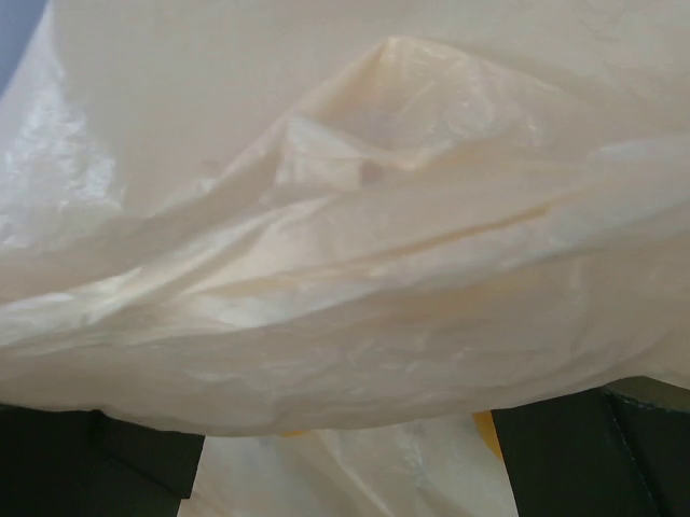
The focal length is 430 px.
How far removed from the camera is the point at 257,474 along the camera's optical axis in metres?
0.249

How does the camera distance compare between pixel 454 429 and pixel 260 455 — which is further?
pixel 260 455

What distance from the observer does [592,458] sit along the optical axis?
7.6 centimetres

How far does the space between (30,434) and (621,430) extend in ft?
0.292

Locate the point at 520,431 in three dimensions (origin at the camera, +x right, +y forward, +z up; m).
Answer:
(0.043, 0.108, -0.043)

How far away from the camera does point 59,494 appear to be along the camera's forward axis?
0.222 feet

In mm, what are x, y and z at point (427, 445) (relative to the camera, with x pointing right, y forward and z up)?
(31, 180, -77)

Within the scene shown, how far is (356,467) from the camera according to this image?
0.668ft

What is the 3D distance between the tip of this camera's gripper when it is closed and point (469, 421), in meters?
0.068

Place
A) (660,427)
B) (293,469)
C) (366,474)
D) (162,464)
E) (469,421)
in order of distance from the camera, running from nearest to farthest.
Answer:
(660,427), (162,464), (469,421), (366,474), (293,469)

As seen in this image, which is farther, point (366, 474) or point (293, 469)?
point (293, 469)

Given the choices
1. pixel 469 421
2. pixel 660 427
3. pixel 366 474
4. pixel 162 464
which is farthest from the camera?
pixel 366 474

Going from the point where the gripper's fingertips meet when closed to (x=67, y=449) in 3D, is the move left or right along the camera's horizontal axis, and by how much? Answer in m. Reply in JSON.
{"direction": "left", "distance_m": 0.044}

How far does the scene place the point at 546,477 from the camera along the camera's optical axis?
9.4 cm

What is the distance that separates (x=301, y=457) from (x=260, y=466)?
3.7 cm

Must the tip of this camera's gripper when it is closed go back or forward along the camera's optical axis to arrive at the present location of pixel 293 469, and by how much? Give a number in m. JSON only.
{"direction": "forward", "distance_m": 0.081}

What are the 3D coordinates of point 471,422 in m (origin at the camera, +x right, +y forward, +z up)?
(0.047, 0.168, -0.063)

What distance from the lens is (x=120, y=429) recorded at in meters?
0.082

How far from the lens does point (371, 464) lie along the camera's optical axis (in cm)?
19.8

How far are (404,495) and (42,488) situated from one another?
0.159 meters

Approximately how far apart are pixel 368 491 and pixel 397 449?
31mm

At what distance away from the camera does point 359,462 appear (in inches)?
7.97

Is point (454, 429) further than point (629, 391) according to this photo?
Yes

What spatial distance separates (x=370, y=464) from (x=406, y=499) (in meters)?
0.022

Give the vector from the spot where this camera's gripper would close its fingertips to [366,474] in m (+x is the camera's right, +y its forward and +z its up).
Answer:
(0.007, 0.051, -0.082)

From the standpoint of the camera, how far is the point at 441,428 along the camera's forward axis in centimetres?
17.5

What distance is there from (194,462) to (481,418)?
105 mm
